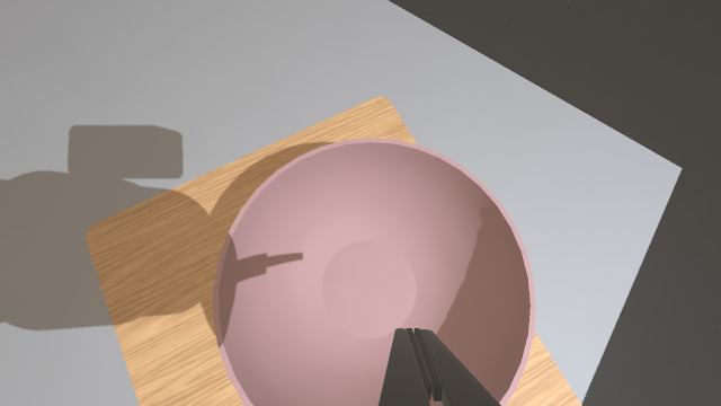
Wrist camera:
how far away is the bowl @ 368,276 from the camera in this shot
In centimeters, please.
25.1 centimeters
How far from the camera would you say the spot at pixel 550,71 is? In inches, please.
42.9 inches
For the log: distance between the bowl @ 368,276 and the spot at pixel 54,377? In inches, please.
9.0 inches
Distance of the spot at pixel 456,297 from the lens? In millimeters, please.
235 millimeters
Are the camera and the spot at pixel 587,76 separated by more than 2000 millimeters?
no
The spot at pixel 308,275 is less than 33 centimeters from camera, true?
yes
